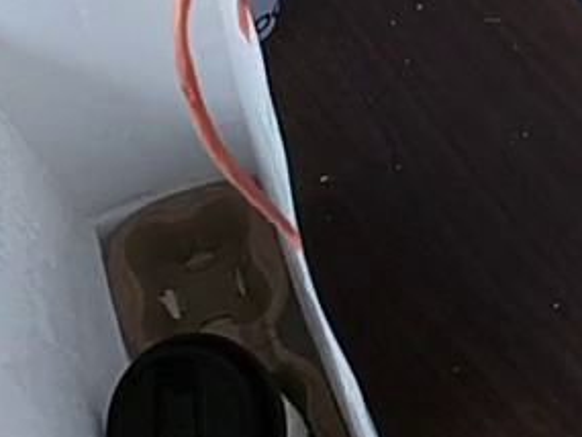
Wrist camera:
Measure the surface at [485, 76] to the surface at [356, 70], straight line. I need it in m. Around 0.100m.
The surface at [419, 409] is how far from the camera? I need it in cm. Around 41.3cm.
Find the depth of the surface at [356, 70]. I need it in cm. Around 52.2cm.
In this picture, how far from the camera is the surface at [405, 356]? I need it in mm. Around 429mm.
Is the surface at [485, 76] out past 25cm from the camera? Yes.
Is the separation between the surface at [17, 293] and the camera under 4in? No.
